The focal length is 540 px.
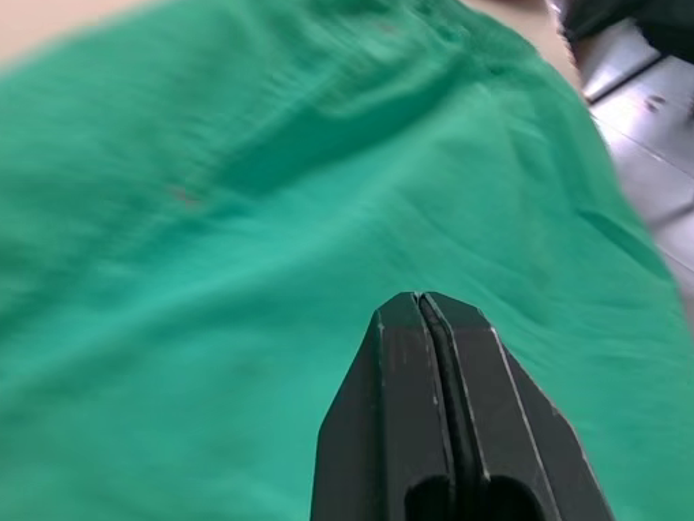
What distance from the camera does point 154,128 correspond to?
0.180 metres

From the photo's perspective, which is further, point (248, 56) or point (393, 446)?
point (248, 56)

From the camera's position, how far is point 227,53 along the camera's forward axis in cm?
21.6

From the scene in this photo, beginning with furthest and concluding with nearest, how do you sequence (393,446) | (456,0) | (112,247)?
(456,0) → (112,247) → (393,446)

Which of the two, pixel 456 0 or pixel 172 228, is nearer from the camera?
pixel 172 228

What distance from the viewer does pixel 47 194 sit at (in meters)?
0.153

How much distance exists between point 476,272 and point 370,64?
0.125 meters

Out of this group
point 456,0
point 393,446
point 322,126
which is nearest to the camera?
point 393,446

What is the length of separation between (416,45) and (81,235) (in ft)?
0.675

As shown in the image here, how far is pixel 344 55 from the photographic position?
25.3cm

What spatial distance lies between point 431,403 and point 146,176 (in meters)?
0.137

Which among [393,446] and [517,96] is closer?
[393,446]

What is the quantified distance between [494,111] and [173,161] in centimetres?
16.4

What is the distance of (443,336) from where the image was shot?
7.4 cm

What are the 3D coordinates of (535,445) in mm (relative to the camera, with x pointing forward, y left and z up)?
(60, -21, -21)

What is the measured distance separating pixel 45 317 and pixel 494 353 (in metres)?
0.117

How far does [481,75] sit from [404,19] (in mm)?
52

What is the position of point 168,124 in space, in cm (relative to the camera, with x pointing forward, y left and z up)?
(18.3, 6.0, 4.6)

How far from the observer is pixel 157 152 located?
0.580 feet

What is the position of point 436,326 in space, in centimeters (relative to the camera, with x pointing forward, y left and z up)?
(7.6, -1.3, -0.9)

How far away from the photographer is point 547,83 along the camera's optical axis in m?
0.279

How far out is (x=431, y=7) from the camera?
0.993 feet

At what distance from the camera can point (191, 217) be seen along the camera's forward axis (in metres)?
0.173
